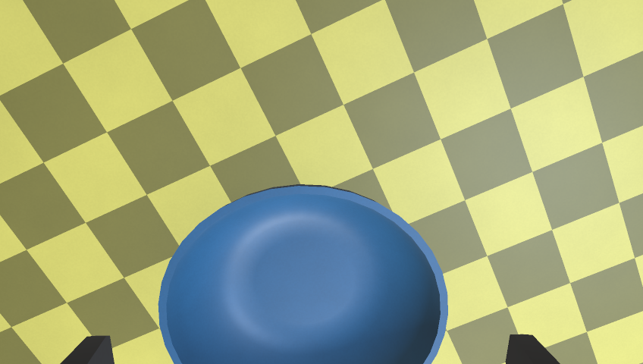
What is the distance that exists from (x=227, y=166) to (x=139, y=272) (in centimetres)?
6.3

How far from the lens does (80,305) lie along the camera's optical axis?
243 millimetres

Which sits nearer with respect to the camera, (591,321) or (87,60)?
(87,60)

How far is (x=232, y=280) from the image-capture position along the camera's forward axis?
0.235m

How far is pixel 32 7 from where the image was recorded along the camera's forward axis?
19.7 centimetres

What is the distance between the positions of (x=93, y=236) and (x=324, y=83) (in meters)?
0.116

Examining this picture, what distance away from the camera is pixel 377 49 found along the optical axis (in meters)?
0.206

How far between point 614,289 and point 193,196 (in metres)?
0.190

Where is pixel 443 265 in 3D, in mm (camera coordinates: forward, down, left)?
(241, 36, -53)

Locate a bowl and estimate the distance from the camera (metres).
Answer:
(303, 284), 0.238 metres

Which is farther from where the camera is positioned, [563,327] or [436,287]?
[563,327]

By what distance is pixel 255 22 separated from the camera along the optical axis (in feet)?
0.659

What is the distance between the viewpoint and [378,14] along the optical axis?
7.91 inches

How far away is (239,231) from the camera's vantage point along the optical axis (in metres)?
0.223

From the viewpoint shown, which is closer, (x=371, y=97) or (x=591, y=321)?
(x=371, y=97)

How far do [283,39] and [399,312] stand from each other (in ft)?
0.401

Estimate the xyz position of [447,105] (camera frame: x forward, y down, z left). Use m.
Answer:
(0.214, -0.030, -0.049)

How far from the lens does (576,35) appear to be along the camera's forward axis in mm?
206
